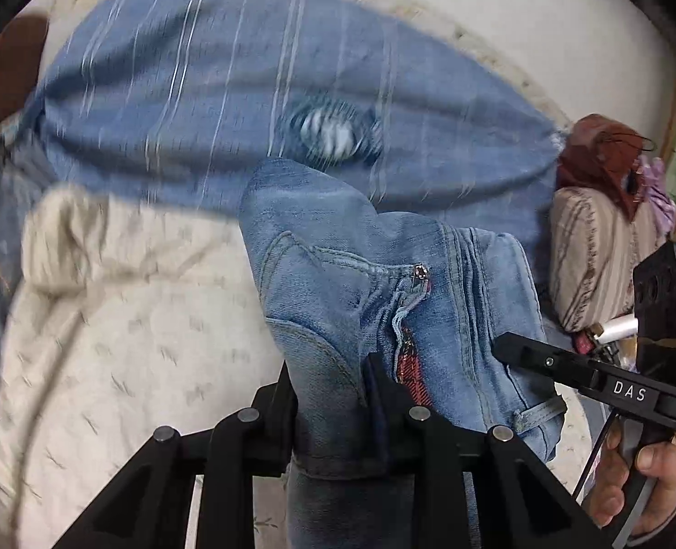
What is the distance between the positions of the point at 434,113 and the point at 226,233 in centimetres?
39.3

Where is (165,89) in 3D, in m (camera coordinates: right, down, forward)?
(-0.249, -0.280, 0.286)

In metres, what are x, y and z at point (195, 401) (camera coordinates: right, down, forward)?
(-0.118, 0.105, 0.193)

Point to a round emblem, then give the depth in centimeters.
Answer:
(332,131), 37.0 centimeters

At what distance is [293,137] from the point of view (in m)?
0.348

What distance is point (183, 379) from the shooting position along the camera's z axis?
204 mm

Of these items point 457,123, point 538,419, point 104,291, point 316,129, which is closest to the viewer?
point 538,419

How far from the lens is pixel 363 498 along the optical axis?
0.238ft

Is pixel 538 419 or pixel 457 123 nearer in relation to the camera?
pixel 538 419

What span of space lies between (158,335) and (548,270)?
0.792 metres

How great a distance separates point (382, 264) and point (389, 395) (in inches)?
3.00

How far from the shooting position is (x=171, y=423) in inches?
6.70

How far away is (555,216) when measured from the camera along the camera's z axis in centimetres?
46.3

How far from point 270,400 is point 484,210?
0.538m

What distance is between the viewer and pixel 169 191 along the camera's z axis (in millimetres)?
327

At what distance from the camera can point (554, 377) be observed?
0.406 feet

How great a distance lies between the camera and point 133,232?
0.902ft

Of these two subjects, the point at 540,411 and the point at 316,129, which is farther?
the point at 316,129

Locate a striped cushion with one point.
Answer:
[600, 241]
